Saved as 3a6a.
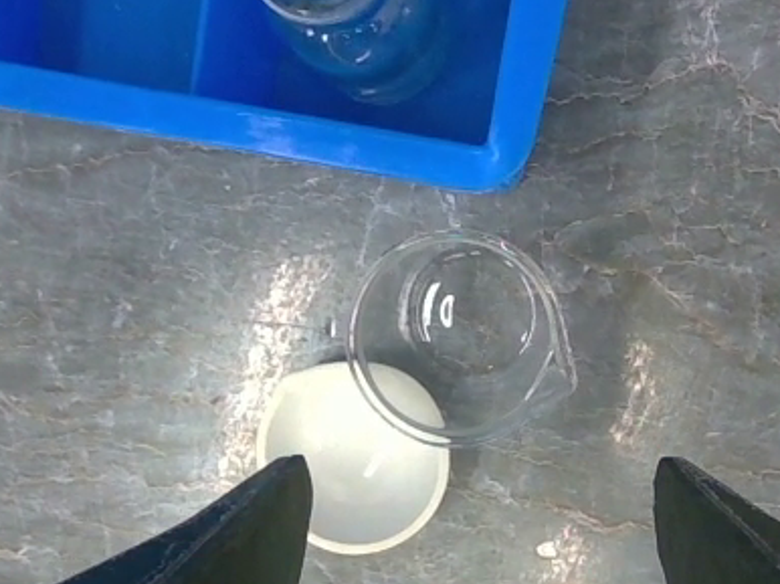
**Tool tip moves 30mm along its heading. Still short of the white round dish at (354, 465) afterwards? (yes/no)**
yes

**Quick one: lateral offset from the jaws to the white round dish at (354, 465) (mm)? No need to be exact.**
44 left

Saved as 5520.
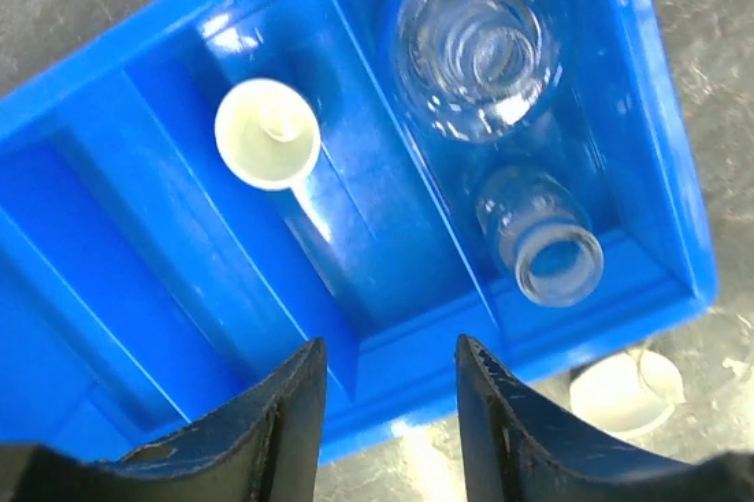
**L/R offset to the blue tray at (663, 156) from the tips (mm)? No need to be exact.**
99 right

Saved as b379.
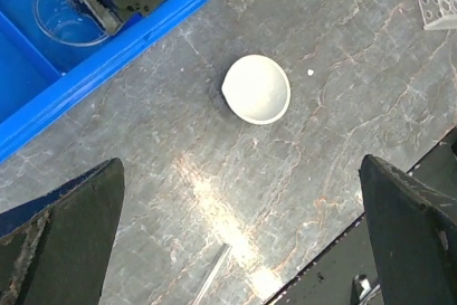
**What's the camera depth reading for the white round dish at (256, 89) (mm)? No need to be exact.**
412

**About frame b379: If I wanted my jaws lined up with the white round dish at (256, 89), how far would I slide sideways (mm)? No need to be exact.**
12 right

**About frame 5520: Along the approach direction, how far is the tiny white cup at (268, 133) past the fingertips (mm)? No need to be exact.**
138

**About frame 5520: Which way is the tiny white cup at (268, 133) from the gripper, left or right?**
left

